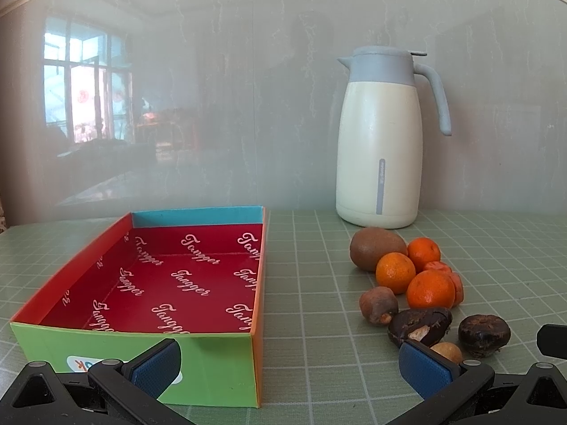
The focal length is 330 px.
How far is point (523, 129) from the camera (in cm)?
51.0
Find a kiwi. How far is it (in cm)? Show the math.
Position in the image: (371, 244)
Edge pixels: (350, 259), (398, 235)
Span in the image = √((398 - 350)² + (259 - 235)²) = 54 px
Physical span ≈ 5.5 cm
Distance = focal length × physical span / span in the image = 330 × 5.5 / 54 = 33.6 cm
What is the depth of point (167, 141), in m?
0.536
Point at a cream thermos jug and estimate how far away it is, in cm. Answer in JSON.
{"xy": [379, 166], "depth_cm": 42.1}
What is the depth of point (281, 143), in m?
0.541
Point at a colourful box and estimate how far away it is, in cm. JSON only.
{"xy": [183, 274], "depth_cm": 33.9}
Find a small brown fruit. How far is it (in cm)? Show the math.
Position in the image: (379, 303)
Edge pixels: (362, 315), (396, 298)
Span in the image = √((396 - 362)² + (315 - 298)²) = 38 px
Physical span ≈ 3.0 cm
Distance = focal length × physical span / span in the image = 330 × 3.0 / 38 = 26.1 cm
